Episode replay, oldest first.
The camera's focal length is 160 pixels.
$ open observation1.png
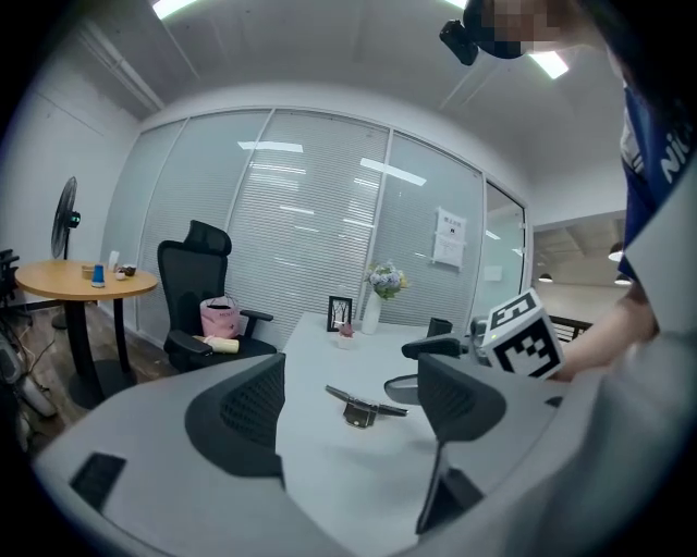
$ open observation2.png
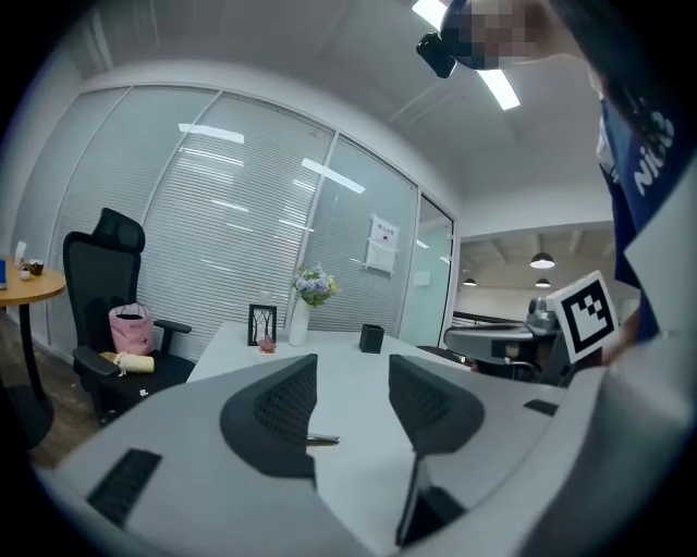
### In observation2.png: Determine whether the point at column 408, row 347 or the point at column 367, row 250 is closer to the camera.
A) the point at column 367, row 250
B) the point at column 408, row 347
B

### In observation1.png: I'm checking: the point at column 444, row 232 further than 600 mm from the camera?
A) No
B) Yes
B

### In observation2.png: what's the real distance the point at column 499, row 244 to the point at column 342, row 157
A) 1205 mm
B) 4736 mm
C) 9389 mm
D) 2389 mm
B

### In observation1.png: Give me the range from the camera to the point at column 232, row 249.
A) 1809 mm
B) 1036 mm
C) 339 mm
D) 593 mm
B

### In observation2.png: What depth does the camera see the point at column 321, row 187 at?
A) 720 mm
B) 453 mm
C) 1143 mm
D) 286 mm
C

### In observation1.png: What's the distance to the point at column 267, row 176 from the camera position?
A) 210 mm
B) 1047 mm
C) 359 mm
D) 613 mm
B

